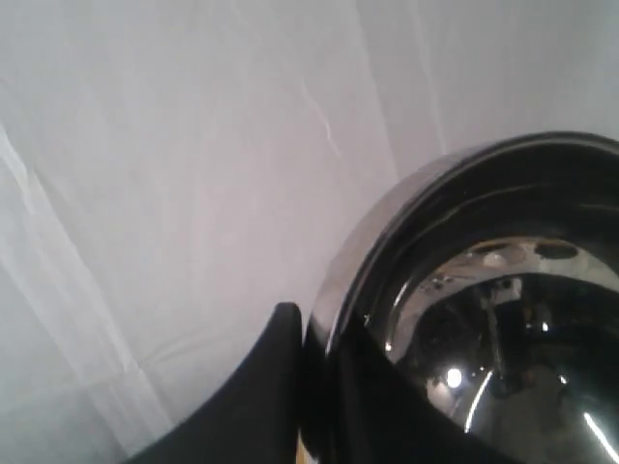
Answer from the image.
Could you estimate how far pixel (150,159) is from the camera? Answer: Approx. 36.3 cm.
Where along the depth axis is pixel (114,63), counting from the camera? Answer: Approx. 32.8 cm.
Give me the range from the camera to pixel (371,159). Answer: Approx. 39.2 cm.
So is pixel (70,248) further from the camera than 17 cm, would you say? Answer: Yes.
Estimate the true distance between pixel (275,199) and pixel (371,159). Answer: Approx. 8.7 cm.
How far into the scene is pixel (275,199), counting from the camera? Answer: Approx. 39.8 cm.
How far is pixel (435,120) from pixel (114,63)? Answer: Approx. 24.4 cm.
